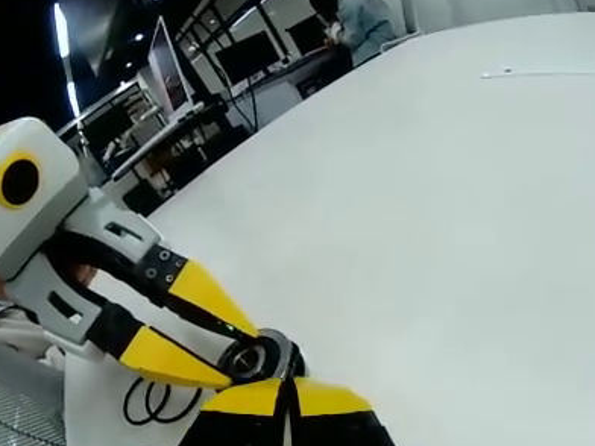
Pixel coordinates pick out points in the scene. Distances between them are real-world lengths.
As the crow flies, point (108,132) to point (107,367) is 338.2 cm.
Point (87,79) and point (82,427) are 496.8 cm apart.
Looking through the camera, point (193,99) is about 67.3 cm away.
